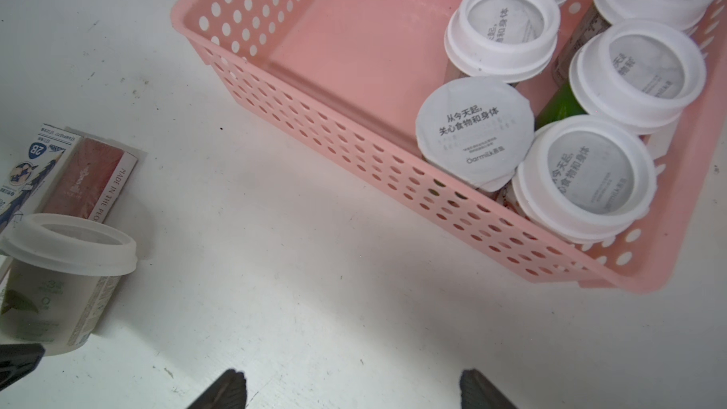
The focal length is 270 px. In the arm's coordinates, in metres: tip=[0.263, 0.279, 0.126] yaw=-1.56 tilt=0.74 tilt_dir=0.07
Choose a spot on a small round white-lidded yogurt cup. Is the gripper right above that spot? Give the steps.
Small round white-lidded yogurt cup: pixel (584, 186)
Spot straight below the gripper: (354, 346)
Gap right in the image ≈ 0.136 m
Gap up in the image ≈ 0.092 m
Image right, in the arm's axes = (cos(yaw), sin(yaw)) = (cos(-1.56), sin(-1.56)) = (0.011, -1.000)
Image up, in the arm's axes = (-sin(yaw), cos(yaw)) = (1.000, 0.011)
Move = gap right × image right + gap up × image up = 0.136 × (0.011, -1.000) + 0.092 × (1.000, 0.011) = (0.093, -0.135) m
New position = tip + move = (0.263, 0.279) + (0.093, -0.135) = (0.356, 0.144) m
Length of the move = √(0.093² + (-0.135)²) = 0.164 m
Lined up (within 0.02 m)? 0.164 ≥ 0.02, so no
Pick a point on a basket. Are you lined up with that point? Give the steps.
Basket: pixel (332, 65)
Spot straight below the gripper: (354, 346)
Gap right in the image ≈ -0.023 m
Gap up in the image ≈ 0.249 m
Image right, in the arm's axes = (cos(yaw), sin(yaw)) = (cos(-1.56), sin(-1.56)) = (0.011, -1.000)
Image up, in the arm's axes = (-sin(yaw), cos(yaw)) = (1.000, 0.011)
Move = gap right × image right + gap up × image up = -0.023 × (0.011, -1.000) + 0.249 × (1.000, 0.011) = (0.249, 0.026) m
New position = tip + move = (0.263, 0.279) + (0.249, 0.026) = (0.512, 0.305) m
Length of the move = √(0.249² + 0.026²) = 0.250 m
Lined up (within 0.02 m)? 0.250 ≥ 0.02, so no
